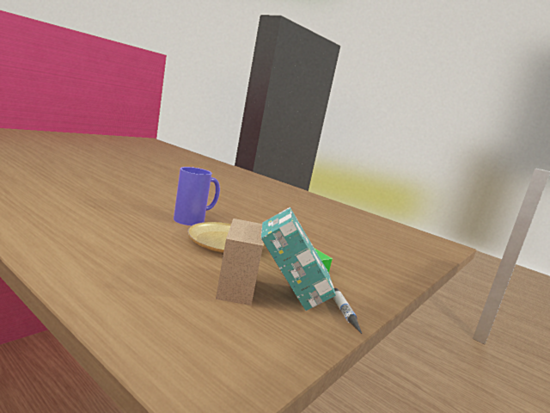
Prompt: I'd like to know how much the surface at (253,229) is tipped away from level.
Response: ~0 degrees

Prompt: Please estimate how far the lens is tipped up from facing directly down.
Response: ~76 degrees

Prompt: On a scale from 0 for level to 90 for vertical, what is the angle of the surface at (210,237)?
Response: ~0 degrees

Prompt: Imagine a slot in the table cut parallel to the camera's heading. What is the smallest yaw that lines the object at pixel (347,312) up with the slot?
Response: ~13 degrees

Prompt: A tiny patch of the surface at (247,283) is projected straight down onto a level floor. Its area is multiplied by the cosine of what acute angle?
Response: ~90 degrees

